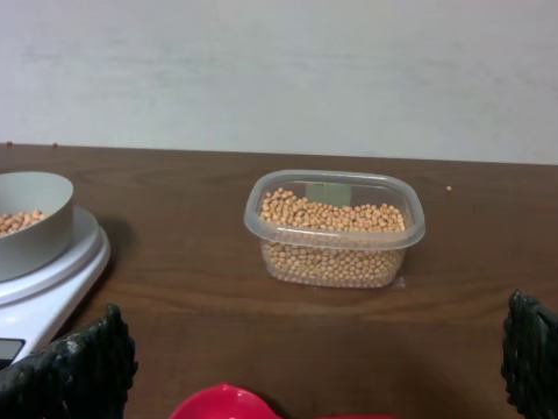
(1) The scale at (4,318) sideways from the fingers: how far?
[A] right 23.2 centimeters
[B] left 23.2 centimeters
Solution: [B] left 23.2 centimeters
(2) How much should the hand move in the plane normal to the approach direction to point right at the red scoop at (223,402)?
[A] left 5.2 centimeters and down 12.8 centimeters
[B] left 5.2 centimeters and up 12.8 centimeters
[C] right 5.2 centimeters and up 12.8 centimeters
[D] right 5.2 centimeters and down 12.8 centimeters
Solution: [A] left 5.2 centimeters and down 12.8 centimeters
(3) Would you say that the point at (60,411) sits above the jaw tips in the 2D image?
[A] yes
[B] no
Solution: [B] no
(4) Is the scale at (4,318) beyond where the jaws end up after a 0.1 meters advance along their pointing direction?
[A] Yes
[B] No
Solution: [A] Yes
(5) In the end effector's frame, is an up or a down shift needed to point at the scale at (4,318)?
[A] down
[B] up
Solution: [A] down
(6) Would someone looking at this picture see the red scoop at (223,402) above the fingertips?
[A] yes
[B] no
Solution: [B] no
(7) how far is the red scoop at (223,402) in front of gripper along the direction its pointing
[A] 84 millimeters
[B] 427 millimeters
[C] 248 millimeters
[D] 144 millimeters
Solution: [A] 84 millimeters
